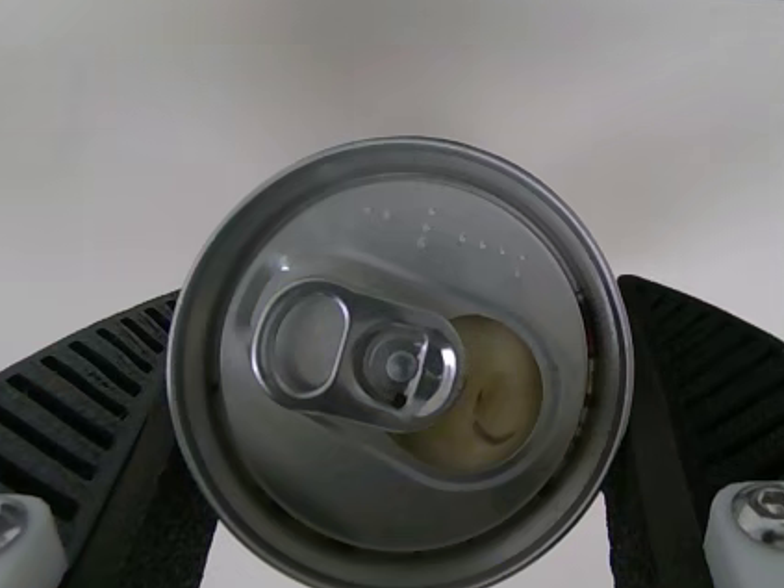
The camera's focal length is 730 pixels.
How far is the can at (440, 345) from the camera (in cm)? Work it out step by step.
True size ≈ 5.6 cm
Edges: (204, 494), (597, 248)
Apparent size = √((597 − 204)² + (494 − 248)²) = 464 px
Depth = focal length × true size / apparent size = 730 × 5.6 / 464 = 8.8 cm
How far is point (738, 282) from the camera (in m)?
0.336
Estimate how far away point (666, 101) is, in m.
0.350
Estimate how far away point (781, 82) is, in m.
0.352
